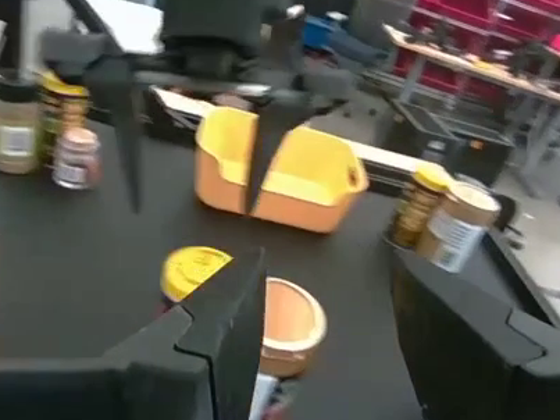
If the image were mistakenly rotated a full 360 degrees, which side of centre would the yellow lid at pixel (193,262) land on, right or left? Answer in JSON.
Answer: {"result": "left"}
In the camera image, with column numbers increasing leftward, does the yellow lid have a larger or smaller column number than the gripper? Answer in JSON.
Answer: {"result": "larger"}
